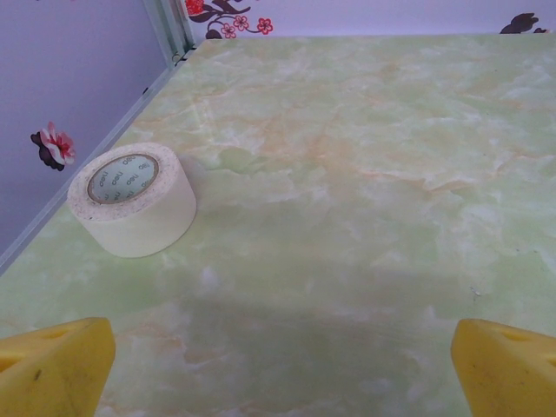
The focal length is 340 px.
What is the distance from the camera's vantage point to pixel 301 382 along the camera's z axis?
14.8 cm

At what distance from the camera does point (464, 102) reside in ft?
0.88

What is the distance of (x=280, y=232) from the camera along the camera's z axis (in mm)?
204

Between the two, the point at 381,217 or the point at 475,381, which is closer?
the point at 475,381

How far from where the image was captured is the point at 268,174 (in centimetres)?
23.9

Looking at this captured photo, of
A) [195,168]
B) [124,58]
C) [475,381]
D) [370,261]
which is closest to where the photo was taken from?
[475,381]

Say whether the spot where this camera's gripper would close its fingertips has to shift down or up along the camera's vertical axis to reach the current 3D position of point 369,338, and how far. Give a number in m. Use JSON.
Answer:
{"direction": "down", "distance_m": 0.030}

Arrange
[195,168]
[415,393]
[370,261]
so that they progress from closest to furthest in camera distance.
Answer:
[415,393] < [370,261] < [195,168]

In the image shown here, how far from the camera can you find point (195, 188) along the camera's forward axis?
0.784ft

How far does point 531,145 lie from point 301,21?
0.972ft

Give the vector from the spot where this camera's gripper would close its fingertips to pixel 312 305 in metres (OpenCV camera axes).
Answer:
(0.016, 0.019, 0.076)

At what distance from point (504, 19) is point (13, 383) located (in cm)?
47.3

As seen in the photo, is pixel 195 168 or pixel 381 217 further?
pixel 195 168

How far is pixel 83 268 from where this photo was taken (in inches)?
8.03

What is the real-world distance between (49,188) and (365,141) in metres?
0.29

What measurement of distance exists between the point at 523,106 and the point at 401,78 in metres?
0.10

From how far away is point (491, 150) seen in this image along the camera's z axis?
0.748 ft

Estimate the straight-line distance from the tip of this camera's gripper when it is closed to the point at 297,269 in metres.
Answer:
0.09

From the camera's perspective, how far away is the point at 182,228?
0.688ft

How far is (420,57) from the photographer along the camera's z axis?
1.057ft

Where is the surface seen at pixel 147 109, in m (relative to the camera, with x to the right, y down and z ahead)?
(-0.123, -0.092, 0.319)

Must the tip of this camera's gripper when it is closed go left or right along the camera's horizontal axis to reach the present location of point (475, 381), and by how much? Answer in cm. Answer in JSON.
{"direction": "right", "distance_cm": 4.8}

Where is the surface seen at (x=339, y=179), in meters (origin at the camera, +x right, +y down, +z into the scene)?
(0.041, -0.019, 0.228)

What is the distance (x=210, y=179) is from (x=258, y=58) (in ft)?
0.60

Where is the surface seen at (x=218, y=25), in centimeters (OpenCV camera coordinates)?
(-7.7, -23.7, 43.9)
